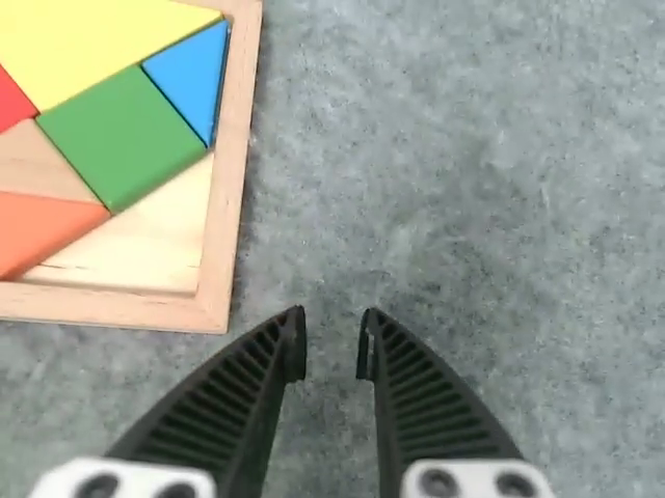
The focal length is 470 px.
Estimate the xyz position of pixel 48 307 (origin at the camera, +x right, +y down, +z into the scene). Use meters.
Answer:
(-0.078, 0.018, 0.133)

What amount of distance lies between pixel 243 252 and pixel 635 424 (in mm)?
156

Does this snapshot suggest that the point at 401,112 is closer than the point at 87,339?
No

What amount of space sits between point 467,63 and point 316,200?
8.9 centimetres

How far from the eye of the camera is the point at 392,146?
180 millimetres

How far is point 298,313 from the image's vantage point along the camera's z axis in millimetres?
126

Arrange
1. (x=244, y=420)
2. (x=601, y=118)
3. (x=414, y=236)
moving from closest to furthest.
1. (x=244, y=420)
2. (x=414, y=236)
3. (x=601, y=118)

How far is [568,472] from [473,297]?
2.65 inches

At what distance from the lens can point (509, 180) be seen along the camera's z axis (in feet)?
0.61

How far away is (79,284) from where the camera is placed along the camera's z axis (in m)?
0.14

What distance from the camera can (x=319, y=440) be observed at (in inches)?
5.76

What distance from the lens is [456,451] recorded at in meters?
0.08

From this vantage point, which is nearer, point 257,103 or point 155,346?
point 155,346

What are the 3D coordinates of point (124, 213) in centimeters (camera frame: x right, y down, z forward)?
(-6.4, -1.0, 15.0)

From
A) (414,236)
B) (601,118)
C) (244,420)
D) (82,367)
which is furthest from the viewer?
(601,118)

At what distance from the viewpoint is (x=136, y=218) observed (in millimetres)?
151

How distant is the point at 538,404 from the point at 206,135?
14.7 centimetres

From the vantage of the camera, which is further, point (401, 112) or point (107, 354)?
point (401, 112)

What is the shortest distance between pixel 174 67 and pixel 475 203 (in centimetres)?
11.9

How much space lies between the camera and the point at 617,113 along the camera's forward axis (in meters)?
0.21

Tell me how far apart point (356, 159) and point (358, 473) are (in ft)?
0.35

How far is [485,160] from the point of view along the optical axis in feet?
0.61

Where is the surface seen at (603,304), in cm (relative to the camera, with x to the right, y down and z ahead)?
(10.6, 2.4, 18.3)
